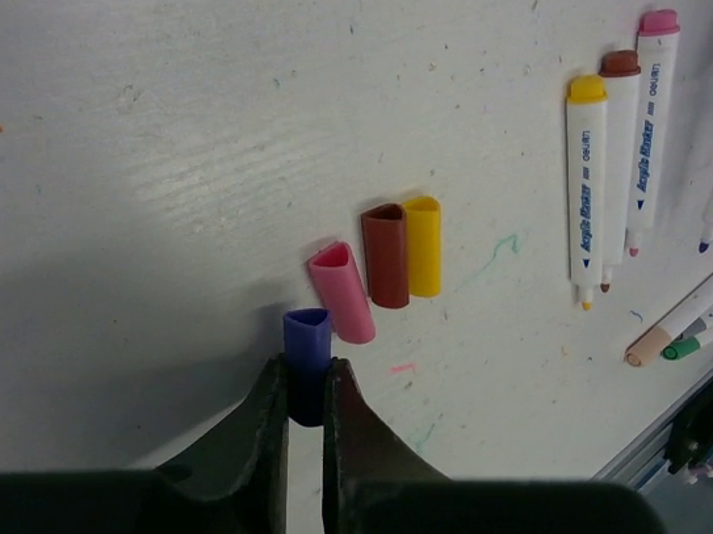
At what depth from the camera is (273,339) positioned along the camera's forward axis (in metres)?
0.145

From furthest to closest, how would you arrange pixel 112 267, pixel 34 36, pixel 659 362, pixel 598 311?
pixel 659 362 → pixel 598 311 → pixel 112 267 → pixel 34 36

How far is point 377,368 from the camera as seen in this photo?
177 millimetres

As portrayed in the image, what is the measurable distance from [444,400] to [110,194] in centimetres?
15.3

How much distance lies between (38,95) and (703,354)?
0.468 meters

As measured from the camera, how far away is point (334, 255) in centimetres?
14.4

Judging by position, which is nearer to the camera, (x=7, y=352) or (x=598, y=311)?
(x=7, y=352)

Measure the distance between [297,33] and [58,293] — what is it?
0.078 meters

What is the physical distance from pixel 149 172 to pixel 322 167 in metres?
0.044

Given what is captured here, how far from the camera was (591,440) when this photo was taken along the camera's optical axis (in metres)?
0.329

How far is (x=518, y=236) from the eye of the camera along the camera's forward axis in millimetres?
198

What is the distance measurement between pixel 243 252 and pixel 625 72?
153 mm

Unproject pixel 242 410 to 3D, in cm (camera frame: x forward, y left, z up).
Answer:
(10.3, 2.3, -2.9)

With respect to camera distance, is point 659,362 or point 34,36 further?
point 659,362

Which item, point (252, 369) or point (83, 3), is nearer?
point (83, 3)

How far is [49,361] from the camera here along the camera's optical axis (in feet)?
0.363

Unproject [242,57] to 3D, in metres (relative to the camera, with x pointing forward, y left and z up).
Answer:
(0.113, 0.025, 0.046)

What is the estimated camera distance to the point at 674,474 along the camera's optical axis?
0.444 m

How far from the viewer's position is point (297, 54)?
0.394 feet

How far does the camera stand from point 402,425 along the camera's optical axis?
19.9cm

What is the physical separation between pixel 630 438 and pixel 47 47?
1.387ft

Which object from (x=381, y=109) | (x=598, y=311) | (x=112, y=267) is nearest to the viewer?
(x=112, y=267)

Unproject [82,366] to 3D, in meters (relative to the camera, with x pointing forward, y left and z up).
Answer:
(0.115, 0.063, -0.023)
